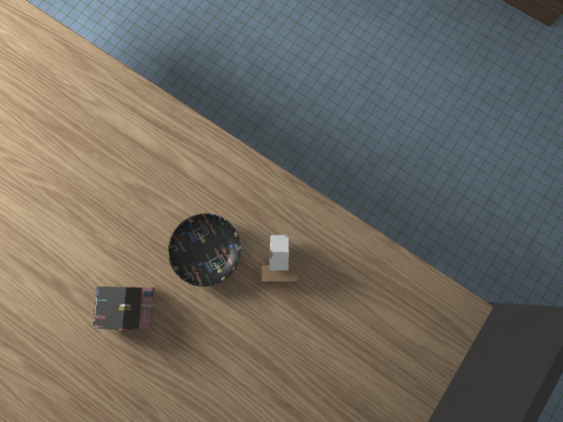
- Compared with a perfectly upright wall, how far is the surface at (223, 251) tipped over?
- 90°
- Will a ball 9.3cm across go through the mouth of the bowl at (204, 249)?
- yes
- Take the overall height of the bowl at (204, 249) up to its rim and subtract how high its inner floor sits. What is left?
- 3.5cm
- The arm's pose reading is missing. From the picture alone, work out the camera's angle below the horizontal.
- 79°
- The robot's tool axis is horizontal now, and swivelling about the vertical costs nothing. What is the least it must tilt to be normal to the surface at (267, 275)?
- 90°
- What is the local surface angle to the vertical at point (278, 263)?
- 55°
